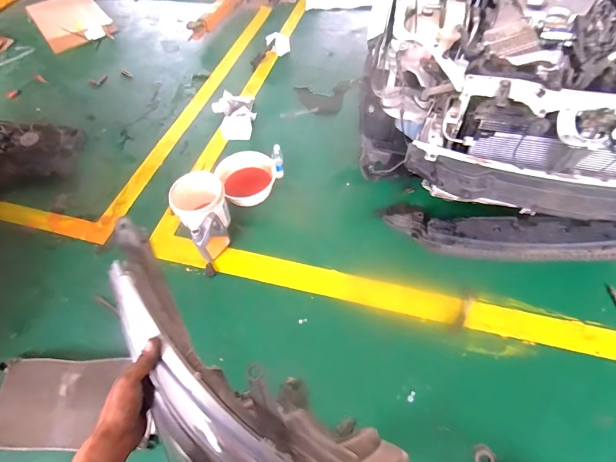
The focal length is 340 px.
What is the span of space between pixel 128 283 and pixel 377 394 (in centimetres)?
118.3

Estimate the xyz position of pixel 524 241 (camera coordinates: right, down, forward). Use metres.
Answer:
(0.942, 0.046, 1.476)

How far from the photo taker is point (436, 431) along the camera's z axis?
128.1 centimetres

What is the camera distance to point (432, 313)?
151.4 cm

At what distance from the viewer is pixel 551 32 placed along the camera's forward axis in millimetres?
1326

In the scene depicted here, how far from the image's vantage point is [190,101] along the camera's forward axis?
2.33 metres

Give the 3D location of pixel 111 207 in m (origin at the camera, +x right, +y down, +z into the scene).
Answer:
(-1.114, -0.133, 1.925)

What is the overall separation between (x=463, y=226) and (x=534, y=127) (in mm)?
518

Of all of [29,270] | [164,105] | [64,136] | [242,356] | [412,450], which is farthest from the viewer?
[164,105]

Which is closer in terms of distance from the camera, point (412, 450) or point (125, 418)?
point (125, 418)

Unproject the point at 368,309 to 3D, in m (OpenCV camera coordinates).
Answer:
(0.273, 0.357, 1.539)

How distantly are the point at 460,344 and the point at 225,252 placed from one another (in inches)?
46.55

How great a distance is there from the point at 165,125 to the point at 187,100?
0.788 ft

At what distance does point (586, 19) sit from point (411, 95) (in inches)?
26.87

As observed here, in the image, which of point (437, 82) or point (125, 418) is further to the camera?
point (437, 82)

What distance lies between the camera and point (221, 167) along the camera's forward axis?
190.9 cm

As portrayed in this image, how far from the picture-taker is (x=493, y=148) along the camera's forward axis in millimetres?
1309

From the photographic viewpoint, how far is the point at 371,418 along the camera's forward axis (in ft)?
4.37

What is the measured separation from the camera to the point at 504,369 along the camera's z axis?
4.502 feet

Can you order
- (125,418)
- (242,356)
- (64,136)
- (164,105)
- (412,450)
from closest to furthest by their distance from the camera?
(125,418) → (412,450) → (242,356) → (64,136) → (164,105)

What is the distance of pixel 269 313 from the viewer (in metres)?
1.51

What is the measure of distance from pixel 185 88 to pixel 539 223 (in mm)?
2306
